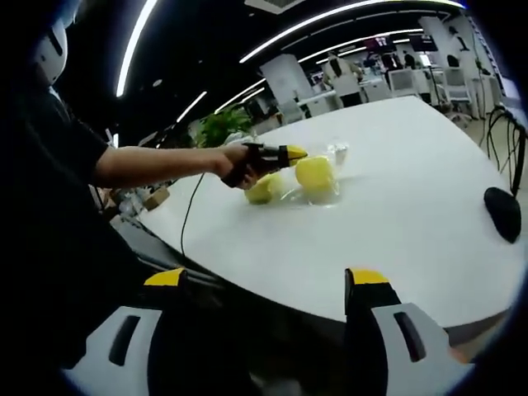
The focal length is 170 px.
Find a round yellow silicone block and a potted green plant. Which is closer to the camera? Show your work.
Round yellow silicone block: at (268, 187), depth ≈ 41.8 cm
Potted green plant: at (232, 120), depth ≈ 95.3 cm
Compare the depths: 41.8 < 95.3
Closer: round yellow silicone block
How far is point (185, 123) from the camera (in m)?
4.771
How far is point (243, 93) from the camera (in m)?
5.020
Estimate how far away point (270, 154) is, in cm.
36.3
